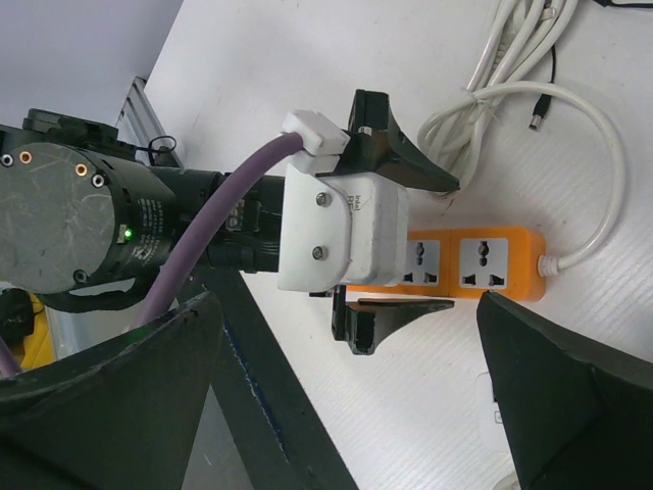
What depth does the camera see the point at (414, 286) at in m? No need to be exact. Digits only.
0.31

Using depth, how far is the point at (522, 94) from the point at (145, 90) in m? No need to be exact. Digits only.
0.67

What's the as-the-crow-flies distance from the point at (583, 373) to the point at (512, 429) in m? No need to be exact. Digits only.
0.05

